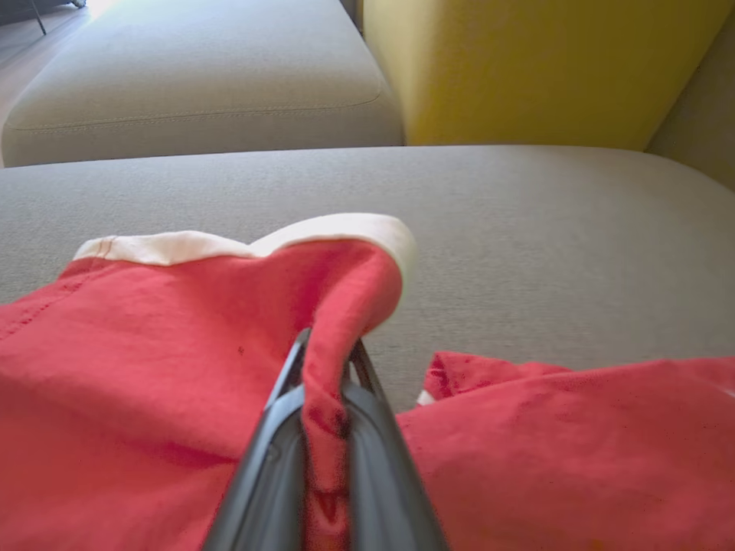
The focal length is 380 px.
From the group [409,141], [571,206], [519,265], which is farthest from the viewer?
[409,141]

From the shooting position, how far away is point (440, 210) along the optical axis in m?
0.290

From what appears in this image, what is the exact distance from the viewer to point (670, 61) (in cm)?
45.4

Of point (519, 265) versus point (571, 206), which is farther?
point (571, 206)

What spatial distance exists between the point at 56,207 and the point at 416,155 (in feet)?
0.987

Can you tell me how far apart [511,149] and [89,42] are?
0.708 meters

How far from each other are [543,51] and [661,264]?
0.963 feet

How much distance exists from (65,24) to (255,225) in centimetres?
269.0

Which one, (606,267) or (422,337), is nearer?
(422,337)

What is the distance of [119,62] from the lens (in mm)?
539

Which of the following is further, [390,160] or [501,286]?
[390,160]

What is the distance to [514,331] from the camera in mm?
212

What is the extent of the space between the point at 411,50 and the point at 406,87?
0.151 ft

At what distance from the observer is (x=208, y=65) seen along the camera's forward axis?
0.540m

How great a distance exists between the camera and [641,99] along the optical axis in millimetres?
485

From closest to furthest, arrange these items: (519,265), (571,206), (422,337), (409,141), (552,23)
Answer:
1. (422,337)
2. (519,265)
3. (571,206)
4. (552,23)
5. (409,141)

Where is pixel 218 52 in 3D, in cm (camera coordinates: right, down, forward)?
(-22.8, -34.2, 57.8)

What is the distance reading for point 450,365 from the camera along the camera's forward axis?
0.173 metres

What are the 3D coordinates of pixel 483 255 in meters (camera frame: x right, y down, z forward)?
(0.074, -0.013, 0.257)

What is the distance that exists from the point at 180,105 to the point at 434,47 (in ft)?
1.077

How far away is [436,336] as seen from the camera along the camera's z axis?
20.4 centimetres

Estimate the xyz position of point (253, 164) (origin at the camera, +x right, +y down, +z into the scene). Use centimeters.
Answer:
(-9.9, -9.7, 32.8)

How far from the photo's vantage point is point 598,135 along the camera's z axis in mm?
516
